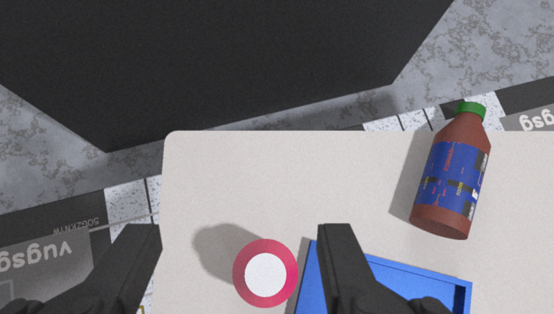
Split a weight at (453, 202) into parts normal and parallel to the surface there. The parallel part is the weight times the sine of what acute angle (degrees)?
7
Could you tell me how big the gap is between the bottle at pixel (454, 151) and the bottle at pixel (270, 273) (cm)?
13
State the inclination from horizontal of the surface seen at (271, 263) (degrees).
0
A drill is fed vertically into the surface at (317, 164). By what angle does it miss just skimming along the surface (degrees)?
90
